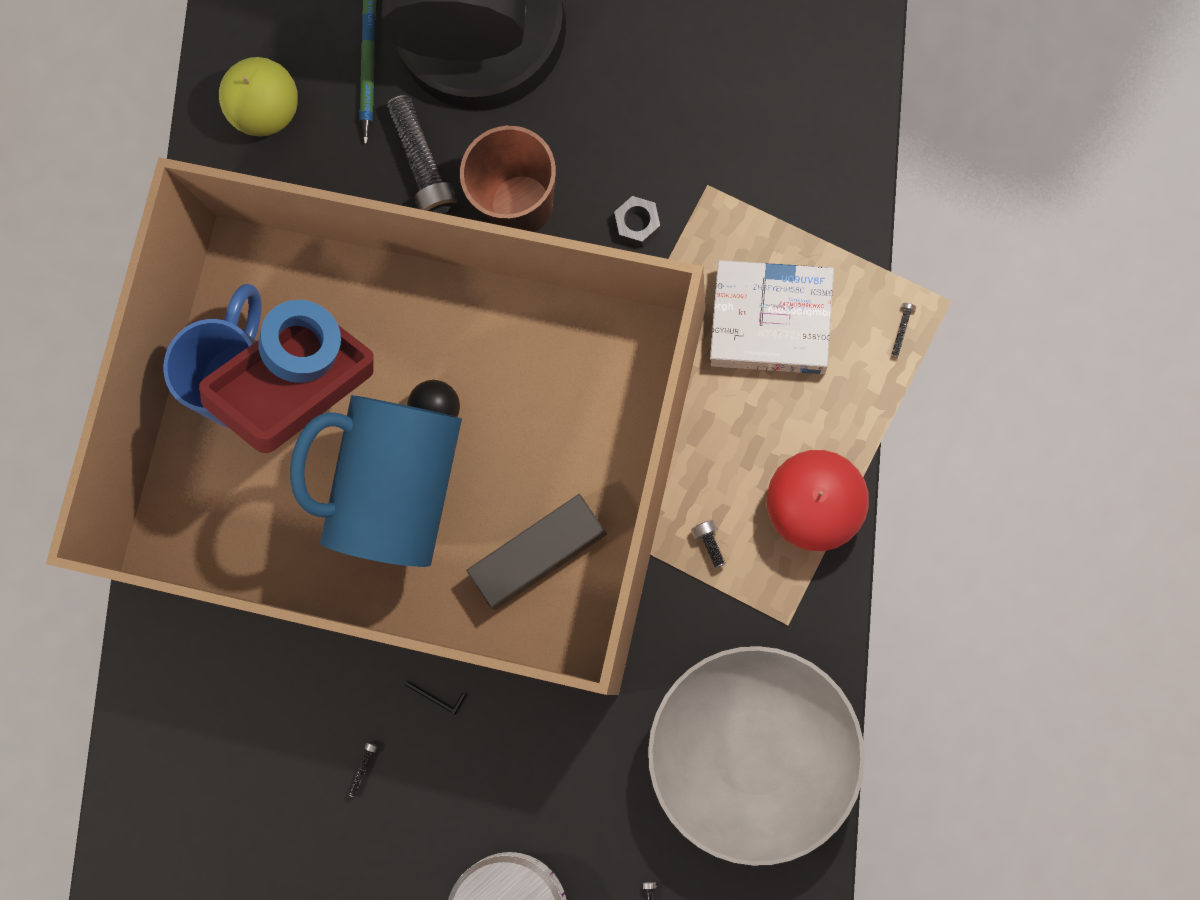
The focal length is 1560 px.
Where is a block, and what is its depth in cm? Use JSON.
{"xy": [536, 552], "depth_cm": 114.7}
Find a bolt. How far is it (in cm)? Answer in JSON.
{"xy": [421, 159], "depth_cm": 121.0}
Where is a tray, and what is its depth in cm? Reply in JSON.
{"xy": [277, 399], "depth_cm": 111.2}
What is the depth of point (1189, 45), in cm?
183.2
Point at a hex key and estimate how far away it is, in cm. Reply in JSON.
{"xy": [436, 700], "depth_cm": 116.5}
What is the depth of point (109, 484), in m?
1.144
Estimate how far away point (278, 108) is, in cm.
120.6
